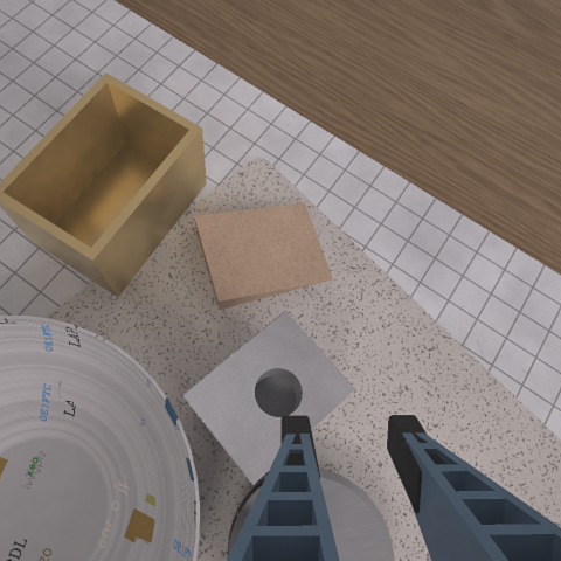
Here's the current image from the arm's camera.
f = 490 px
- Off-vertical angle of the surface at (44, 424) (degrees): 50
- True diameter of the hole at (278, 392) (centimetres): 2.2
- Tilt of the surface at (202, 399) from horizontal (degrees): 0
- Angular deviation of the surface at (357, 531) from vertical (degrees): 90
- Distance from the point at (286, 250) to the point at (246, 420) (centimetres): 13.9
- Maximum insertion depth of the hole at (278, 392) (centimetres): 2.3
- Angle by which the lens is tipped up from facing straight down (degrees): 21
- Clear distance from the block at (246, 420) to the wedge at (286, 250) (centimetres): 3.1
